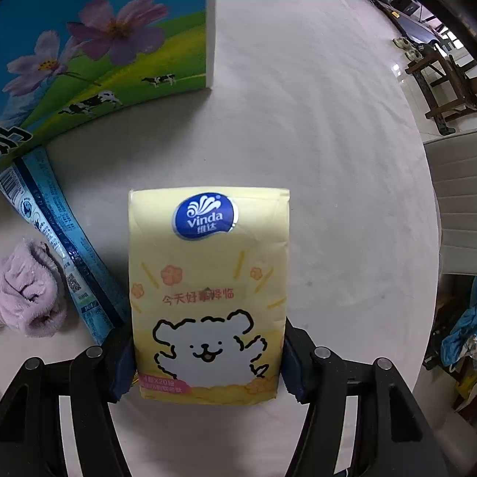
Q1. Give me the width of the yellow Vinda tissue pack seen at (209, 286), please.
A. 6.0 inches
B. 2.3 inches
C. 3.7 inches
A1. B

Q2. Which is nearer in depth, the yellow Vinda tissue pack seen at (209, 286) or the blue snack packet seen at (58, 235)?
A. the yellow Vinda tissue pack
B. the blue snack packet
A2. A

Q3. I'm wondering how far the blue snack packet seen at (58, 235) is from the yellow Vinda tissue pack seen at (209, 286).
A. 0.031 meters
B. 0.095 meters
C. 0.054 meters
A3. B

